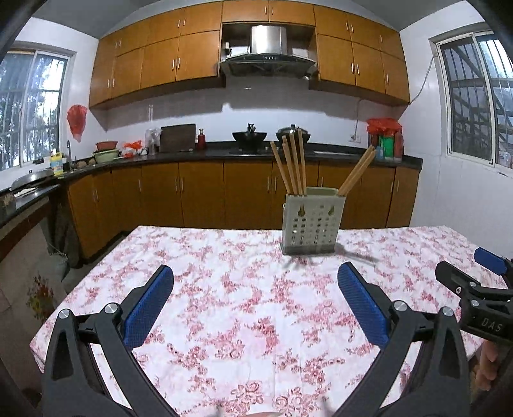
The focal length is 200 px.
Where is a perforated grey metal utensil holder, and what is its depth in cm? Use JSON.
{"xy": [312, 217], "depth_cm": 41.6}
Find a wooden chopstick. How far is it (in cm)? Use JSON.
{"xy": [285, 183], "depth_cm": 38.4}
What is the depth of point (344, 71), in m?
1.415
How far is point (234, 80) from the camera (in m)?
1.797
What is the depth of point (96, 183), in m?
1.335
